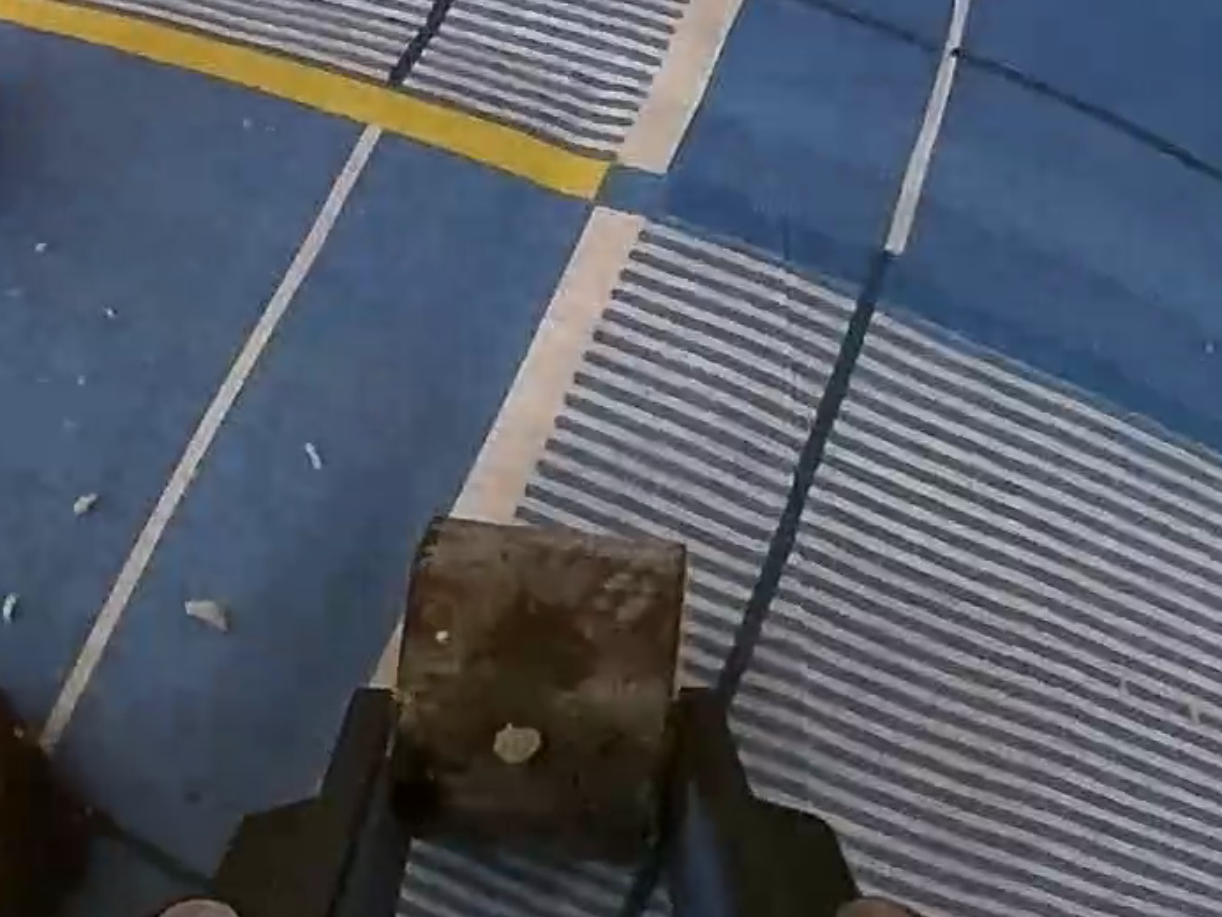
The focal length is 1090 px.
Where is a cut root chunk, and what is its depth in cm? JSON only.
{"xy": [542, 686], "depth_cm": 9.9}
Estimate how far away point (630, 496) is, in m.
0.138
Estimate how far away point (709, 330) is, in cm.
14.5
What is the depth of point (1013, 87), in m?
0.158
